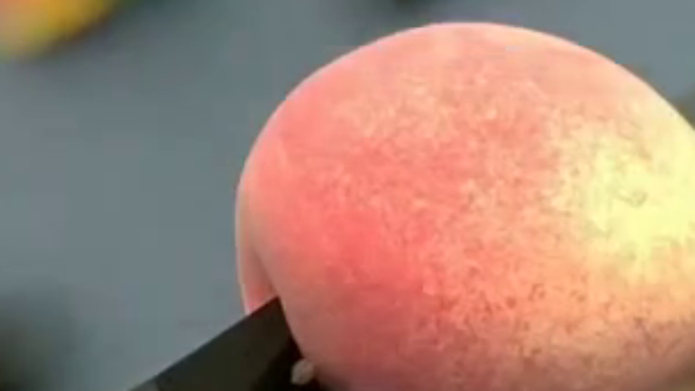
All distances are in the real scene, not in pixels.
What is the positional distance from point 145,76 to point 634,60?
11.57 inches

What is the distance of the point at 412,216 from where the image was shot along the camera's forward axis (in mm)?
84

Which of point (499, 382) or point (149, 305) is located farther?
point (149, 305)

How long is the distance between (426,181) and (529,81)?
0.02m

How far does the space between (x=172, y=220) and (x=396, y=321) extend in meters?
0.34

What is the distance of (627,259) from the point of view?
80 mm

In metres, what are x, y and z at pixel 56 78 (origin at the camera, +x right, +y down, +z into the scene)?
(-0.169, -0.068, 0.453)

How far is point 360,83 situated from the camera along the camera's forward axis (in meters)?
0.10

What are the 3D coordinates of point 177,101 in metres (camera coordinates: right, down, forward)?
(-0.097, -0.055, 0.443)

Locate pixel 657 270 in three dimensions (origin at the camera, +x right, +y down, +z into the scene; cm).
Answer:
(3.5, 0.9, 8.0)

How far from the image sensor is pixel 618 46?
439 millimetres

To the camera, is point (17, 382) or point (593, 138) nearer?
point (593, 138)

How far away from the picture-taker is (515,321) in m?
0.08

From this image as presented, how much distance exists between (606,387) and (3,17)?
16.91 inches

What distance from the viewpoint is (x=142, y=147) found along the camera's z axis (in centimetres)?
42.8

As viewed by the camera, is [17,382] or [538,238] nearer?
[538,238]

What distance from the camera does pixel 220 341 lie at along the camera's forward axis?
0.282 feet

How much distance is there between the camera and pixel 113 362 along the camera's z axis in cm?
36.5

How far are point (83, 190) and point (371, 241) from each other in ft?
1.19

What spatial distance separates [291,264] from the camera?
0.294ft
